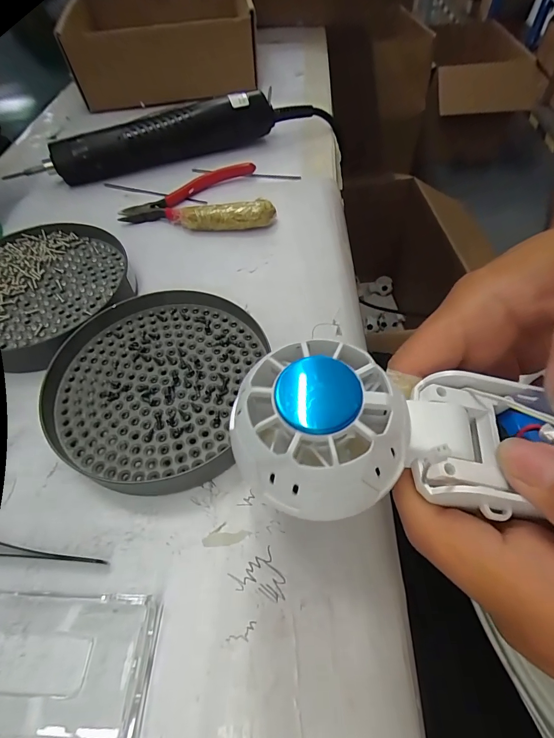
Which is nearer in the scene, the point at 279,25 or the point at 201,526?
the point at 201,526

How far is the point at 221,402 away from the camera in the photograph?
185 mm

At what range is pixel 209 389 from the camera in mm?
189

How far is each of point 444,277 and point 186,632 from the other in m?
1.427

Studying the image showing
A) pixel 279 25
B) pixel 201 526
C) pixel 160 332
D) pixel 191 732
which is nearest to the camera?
pixel 191 732

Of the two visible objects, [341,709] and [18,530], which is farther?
[18,530]

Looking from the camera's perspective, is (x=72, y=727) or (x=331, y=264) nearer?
(x=72, y=727)

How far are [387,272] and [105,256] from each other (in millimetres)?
1166

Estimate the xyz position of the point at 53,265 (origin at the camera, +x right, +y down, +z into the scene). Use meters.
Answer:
(-0.153, -0.070, 0.248)

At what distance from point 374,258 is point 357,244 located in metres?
0.094

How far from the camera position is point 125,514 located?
16.5cm

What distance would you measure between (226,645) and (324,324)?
0.166 m

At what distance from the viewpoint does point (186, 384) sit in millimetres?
191

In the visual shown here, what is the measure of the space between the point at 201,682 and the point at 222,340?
149mm

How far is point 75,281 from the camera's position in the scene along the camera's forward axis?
9.45 inches

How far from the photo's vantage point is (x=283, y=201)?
304 mm

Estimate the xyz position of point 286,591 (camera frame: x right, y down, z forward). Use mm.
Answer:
(4, 89, 145)

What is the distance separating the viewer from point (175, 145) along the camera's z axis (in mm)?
333

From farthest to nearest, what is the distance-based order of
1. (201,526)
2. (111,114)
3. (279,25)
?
(279,25)
(111,114)
(201,526)

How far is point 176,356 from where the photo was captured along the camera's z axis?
0.202 meters

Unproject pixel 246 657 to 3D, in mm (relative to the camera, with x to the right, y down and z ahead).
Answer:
(-11, 106, 133)

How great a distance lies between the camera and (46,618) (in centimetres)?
14.2

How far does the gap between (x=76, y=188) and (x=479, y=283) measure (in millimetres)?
341
